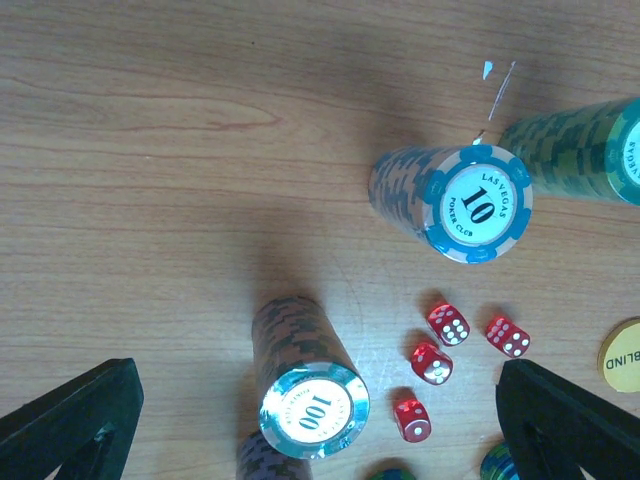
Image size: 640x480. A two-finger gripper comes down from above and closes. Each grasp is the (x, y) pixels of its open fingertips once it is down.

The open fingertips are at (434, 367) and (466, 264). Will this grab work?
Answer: No

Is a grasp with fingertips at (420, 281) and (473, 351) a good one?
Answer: Yes

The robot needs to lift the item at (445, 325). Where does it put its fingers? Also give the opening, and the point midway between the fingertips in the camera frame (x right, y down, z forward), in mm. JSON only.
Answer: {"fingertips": [[407, 323], [477, 316]], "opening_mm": 40, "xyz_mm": [68, 42, 209]}

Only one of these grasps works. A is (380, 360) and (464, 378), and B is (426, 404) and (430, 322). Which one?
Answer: A

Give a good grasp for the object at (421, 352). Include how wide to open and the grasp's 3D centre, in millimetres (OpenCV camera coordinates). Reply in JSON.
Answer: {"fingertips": [[399, 348], [455, 370]], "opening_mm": 37, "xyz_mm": [61, 64, 213]}

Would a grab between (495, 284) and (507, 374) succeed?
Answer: Yes

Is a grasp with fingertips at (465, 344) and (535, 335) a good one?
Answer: Yes

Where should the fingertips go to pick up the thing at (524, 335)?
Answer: [[479, 358], [521, 304]]

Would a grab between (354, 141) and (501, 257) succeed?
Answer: Yes

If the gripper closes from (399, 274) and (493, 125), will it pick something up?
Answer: Yes

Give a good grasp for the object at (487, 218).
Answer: [[418, 268], [458, 118]]

